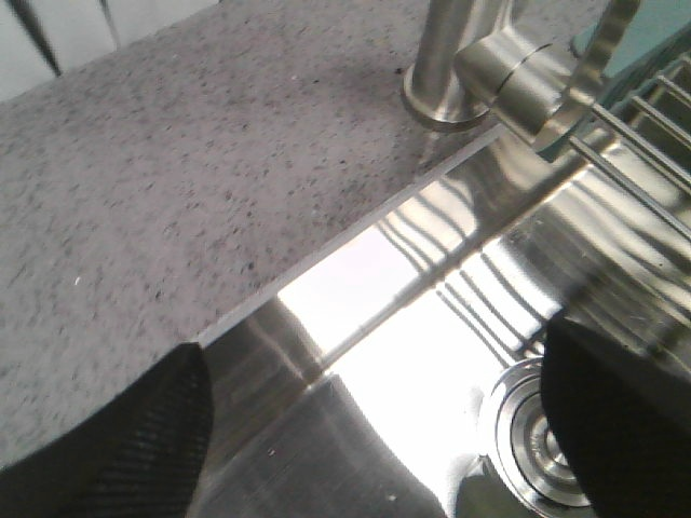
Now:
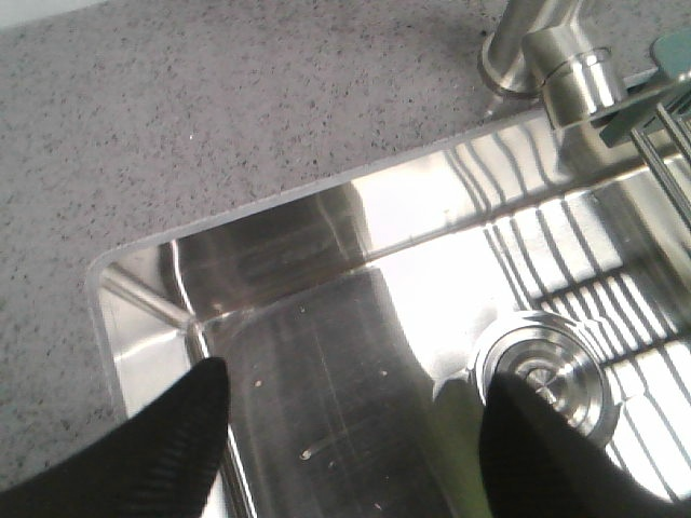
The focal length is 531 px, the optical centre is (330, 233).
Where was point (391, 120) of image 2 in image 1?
[328, 189]
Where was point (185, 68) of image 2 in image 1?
[51, 192]
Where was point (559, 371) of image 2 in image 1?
hidden
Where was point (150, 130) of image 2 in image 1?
[18, 284]
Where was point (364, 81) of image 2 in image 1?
[283, 153]
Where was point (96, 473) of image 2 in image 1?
on the gripper
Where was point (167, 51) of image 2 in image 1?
[23, 177]
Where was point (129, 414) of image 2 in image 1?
out of view
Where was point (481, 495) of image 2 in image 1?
out of view
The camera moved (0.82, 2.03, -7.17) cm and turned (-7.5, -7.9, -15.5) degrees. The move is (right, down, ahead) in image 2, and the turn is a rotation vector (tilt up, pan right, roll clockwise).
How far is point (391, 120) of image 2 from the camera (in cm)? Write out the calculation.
Same point in image 1: (328, 189)
Lens distortion: small
Corrected for the turn = (328, 189) rotated by (7.5, 7.9, 15.5) degrees = (423, 129)
Parallax in x = 423 − 391 = 32 px
Pixels from centre = 423 − 330 = 93 px
Depth = (focal length × move right − pixels from centre × move ahead) / parallax = (531 × 0.82 − 93 × (-7.17)) / 32 = (435.42 − (-666.81)) / 32 = 1102.23 / 32 = 34.4 cm
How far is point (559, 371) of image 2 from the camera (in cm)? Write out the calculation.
Same point in image 1: hidden, so can't triangulate
Depth ≈ 47.7 cm
